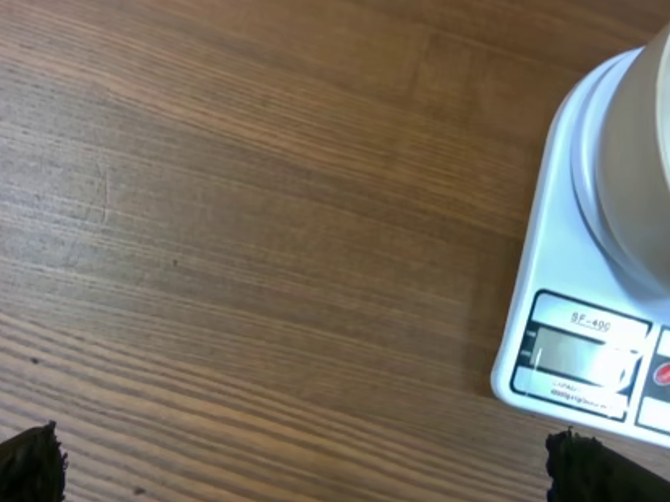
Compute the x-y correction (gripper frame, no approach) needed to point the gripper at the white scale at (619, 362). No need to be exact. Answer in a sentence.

It's 16 centimetres right and 9 centimetres down.

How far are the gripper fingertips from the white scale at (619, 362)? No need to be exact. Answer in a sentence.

It measures 24 centimetres.

